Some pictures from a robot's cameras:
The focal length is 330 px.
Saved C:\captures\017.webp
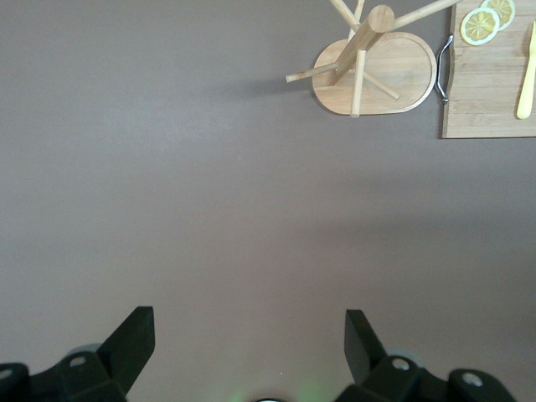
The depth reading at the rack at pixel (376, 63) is 574 millimetres.
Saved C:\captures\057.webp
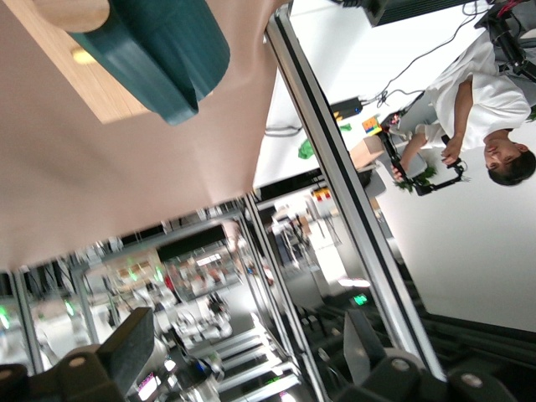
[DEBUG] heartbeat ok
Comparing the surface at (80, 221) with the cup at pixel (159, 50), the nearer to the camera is the cup at pixel (159, 50).
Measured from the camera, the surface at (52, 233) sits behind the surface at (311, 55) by 477 millimetres.
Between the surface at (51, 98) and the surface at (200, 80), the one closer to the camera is the surface at (200, 80).
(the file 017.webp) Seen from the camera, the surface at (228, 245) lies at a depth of 647 millimetres.
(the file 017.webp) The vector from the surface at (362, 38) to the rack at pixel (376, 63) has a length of 261 millimetres.
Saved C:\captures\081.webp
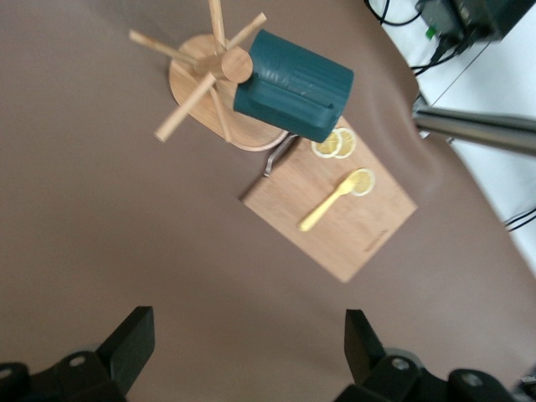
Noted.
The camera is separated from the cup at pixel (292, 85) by 264 millimetres.
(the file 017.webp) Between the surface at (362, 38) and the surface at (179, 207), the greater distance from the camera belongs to the surface at (179, 207).
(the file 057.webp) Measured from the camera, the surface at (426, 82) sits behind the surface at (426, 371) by 1101 millimetres.
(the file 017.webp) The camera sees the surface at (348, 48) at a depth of 404 millimetres.
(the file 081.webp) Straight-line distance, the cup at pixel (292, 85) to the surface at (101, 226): 433 millimetres.
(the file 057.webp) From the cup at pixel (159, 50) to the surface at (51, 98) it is 509 millimetres.
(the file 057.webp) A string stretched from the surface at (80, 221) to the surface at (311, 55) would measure 1028 millimetres.
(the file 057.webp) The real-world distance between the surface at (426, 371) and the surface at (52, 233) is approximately 1443 millimetres.
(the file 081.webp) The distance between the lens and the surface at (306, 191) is 630 millimetres.
